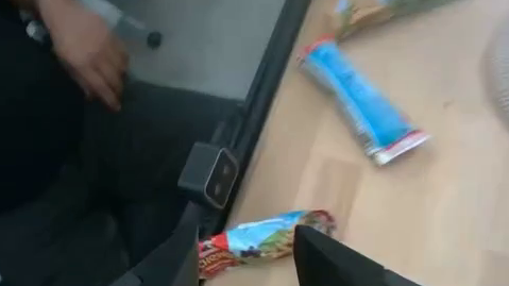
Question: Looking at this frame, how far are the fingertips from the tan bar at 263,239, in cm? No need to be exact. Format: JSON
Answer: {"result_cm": 15}

